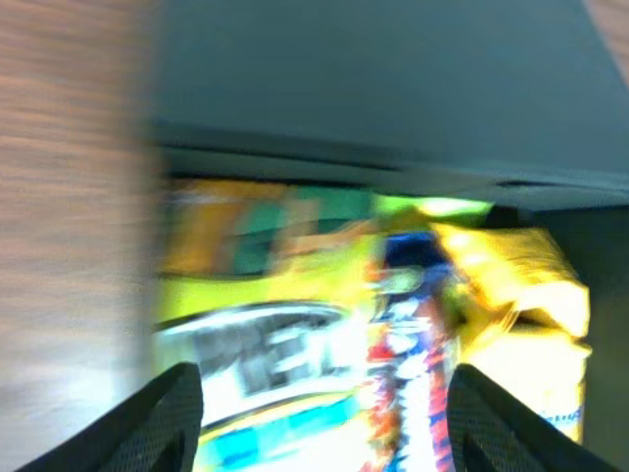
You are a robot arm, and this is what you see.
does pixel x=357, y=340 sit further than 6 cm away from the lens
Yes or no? yes
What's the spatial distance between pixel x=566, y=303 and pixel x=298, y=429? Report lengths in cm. about 12.8 cm
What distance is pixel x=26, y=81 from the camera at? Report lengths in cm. about 17.5 cm
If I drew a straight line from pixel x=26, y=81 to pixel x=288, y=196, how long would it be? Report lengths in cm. about 12.1 cm
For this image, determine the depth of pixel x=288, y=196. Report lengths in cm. about 15.3 cm
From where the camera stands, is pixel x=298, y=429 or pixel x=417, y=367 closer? pixel x=298, y=429
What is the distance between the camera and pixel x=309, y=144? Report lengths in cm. about 12.5 cm
